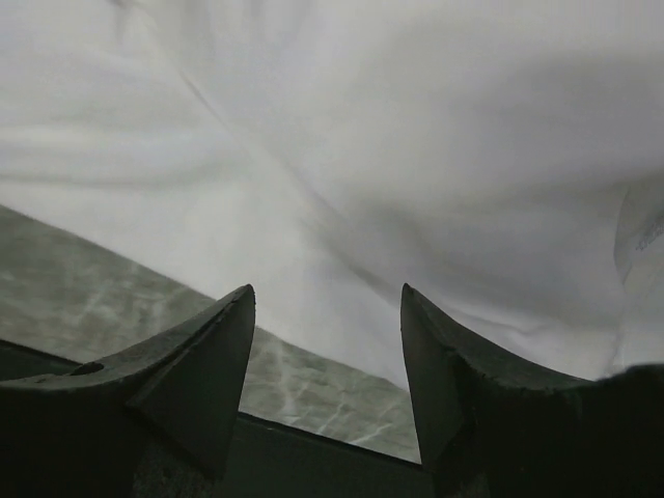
1. Can you see whether the surface at <574, 111> or the surface at <23, 135> is farther from the camera? Answer in JSON.
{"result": "surface at <23, 135>"}
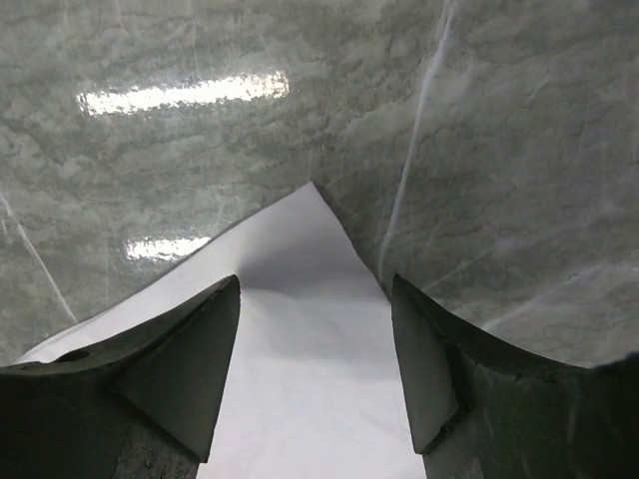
2. Can you see whether the surface at <212, 298> or the surface at <525, 277> is farther from the camera? Answer in JSON.
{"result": "surface at <525, 277>"}
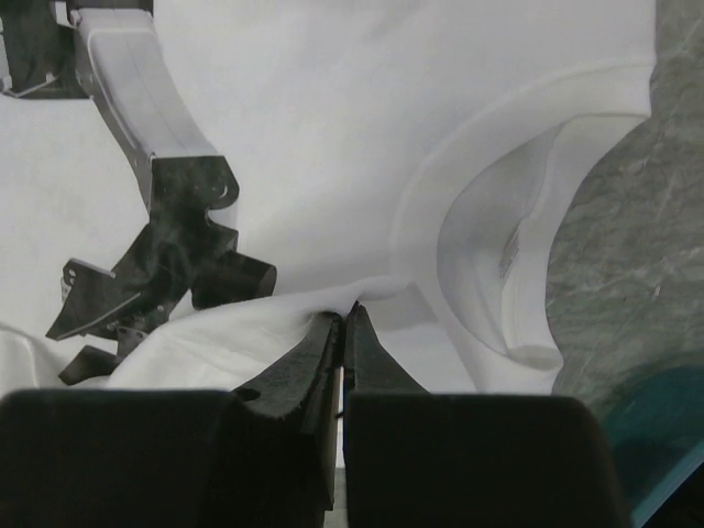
3. Can you see whether the surface at <592, 369> or the surface at <598, 197> is farther from the camera? Answer in JSON.
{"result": "surface at <592, 369>"}
